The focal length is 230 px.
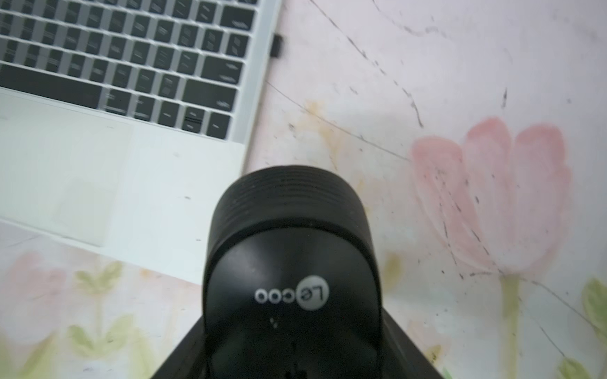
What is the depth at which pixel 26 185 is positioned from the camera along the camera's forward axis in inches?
6.50

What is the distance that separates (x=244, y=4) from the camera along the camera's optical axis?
168mm

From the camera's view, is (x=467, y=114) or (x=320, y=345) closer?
(x=320, y=345)

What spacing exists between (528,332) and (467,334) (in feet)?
0.13

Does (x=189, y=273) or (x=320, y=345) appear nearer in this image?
(x=320, y=345)

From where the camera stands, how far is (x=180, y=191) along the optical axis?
16.2cm

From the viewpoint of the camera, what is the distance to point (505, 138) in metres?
0.17

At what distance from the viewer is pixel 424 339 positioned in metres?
0.16

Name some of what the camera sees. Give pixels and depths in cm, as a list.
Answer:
- wireless mouse receiver (277, 45): 16.6 cm
- black mouse (291, 271): 6.6 cm

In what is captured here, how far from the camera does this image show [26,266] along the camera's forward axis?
0.17m

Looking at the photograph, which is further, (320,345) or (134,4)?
(134,4)

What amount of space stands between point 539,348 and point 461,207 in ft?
0.31

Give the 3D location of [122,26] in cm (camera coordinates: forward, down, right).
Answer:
(16.9, -11.6, -13.8)

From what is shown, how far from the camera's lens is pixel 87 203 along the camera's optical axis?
16.3cm

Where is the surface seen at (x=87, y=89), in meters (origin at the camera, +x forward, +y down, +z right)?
(0.167, -0.071, -0.163)

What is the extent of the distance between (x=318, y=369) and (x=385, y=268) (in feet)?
0.35

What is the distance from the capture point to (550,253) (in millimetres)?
164

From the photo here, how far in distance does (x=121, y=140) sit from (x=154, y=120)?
2.8 cm
